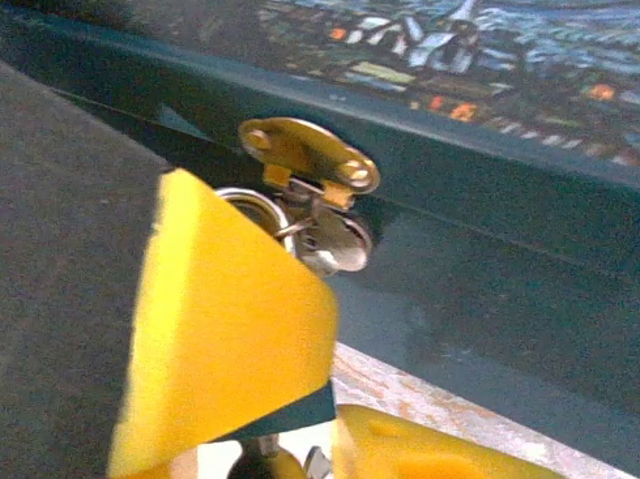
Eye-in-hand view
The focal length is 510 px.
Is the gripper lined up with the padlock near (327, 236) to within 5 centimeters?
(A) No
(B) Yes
B
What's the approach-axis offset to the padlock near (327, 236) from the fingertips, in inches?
0.8 inches.
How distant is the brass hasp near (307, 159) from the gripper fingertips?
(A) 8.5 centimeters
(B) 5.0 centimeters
B
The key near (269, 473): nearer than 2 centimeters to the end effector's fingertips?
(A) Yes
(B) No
A
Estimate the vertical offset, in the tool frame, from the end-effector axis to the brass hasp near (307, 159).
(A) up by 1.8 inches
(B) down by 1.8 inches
A
